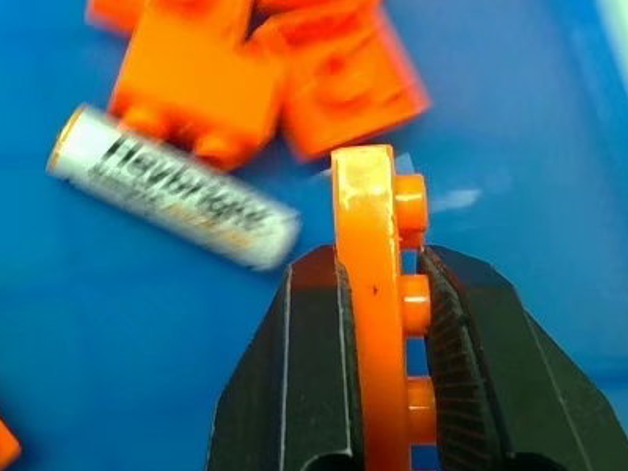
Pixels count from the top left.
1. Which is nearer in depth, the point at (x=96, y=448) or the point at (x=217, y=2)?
The point at (x=96, y=448)
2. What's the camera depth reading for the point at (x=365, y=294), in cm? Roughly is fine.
About 9 cm
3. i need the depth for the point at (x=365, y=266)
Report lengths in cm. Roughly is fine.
About 9 cm
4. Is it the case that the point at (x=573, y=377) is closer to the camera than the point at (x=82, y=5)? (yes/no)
Yes
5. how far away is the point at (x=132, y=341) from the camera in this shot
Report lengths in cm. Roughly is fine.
About 12 cm
